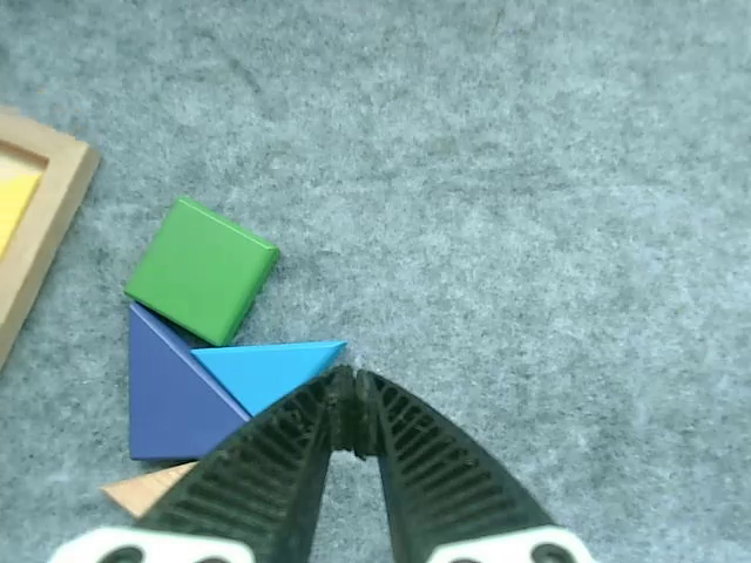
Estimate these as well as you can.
With y growing downward, would a filter keeping objects whose y is greater than the y of the dark blue triangle seen at (183, 413) keep the green square? no
Seen from the camera, which direction should I sweep my arm to get from the green square over to the yellow triangle seen at (17, 190): left or right? left
If a strip of tape covers one side edge of the picture far enough to hide the dark blue triangle seen at (183, 413) but not the yellow triangle seen at (17, 190), which edge is it on: right or left? right
Reading the photo left to right like a line of English text, do you come to the light blue triangle seen at (259, 374) after or before the photo's centre? before
If the picture were rotated 90 degrees to the right, would the light blue triangle seen at (259, 374) sit below or above the tan triangle seen at (136, 493)? below
Would turning the camera left reduce the error in centring the dark blue triangle seen at (183, 413)? yes
